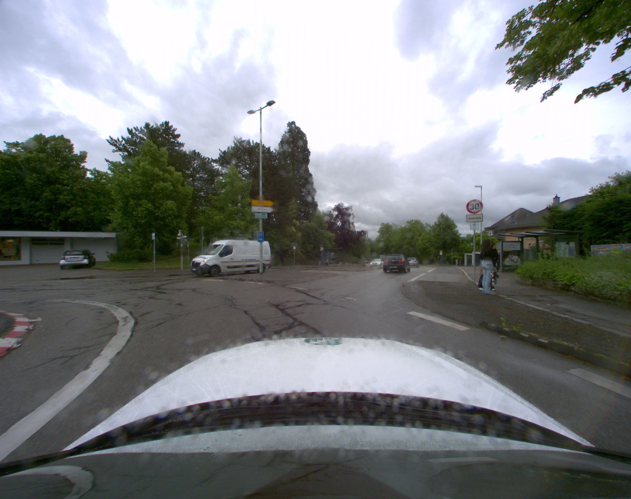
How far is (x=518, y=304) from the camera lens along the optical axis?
5873 mm

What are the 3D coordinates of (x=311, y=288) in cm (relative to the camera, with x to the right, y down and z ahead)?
(-35, 162, 970)

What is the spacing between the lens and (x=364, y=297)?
746 centimetres

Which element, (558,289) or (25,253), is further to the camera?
(25,253)

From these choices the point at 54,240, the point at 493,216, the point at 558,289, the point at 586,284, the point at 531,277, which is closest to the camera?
the point at 586,284

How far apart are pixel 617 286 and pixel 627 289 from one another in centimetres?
16

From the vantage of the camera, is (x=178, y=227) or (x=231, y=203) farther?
(x=231, y=203)

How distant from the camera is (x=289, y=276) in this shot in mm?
13481

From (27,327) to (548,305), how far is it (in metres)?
11.3

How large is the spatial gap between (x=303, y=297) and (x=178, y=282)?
7924 mm

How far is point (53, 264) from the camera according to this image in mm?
23005

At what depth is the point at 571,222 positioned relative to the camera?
1478 cm

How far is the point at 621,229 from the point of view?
39.6 ft

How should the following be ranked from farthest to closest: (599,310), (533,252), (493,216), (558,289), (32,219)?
(32,219)
(533,252)
(493,216)
(558,289)
(599,310)

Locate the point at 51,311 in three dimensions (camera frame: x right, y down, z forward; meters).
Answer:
(-6.92, 1.62, 6.08)

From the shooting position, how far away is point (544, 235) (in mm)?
15732

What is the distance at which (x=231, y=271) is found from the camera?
620 inches

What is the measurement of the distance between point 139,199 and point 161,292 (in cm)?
1386

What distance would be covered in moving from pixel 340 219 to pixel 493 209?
3779 cm

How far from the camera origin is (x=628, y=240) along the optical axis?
12093 millimetres

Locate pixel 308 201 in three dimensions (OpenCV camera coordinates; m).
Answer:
(-2.28, -9.03, 46.39)

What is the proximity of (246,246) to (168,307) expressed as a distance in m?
10.6

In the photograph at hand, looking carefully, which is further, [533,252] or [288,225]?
[288,225]
